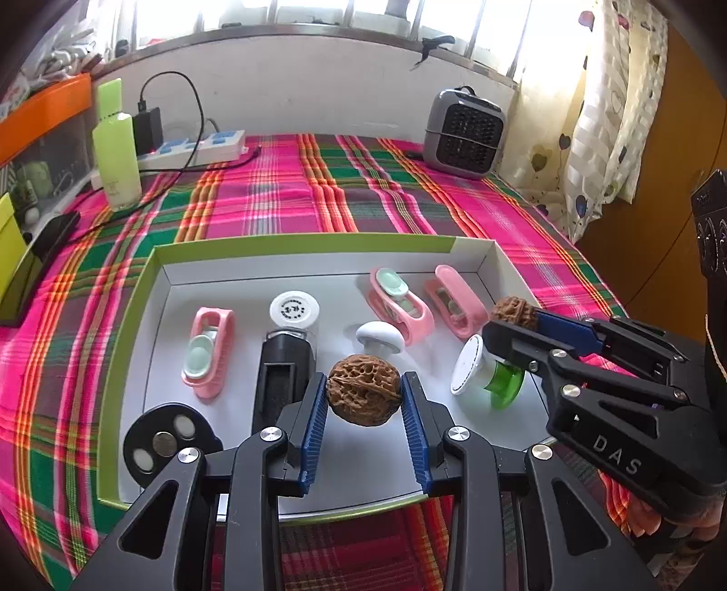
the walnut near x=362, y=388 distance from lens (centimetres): 10
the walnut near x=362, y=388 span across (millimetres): 28
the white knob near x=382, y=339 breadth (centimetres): 2
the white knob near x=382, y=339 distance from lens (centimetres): 14
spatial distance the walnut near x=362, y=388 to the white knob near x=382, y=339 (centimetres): 4
